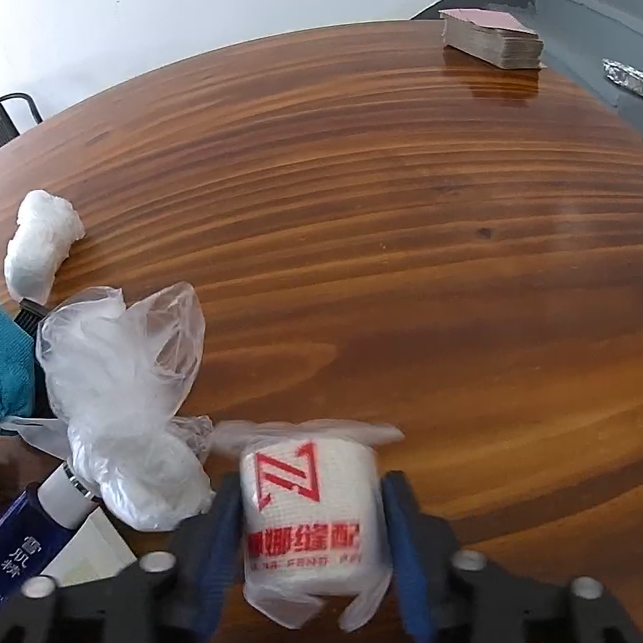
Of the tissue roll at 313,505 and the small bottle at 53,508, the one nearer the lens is the tissue roll.
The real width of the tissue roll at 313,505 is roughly 34 mm.
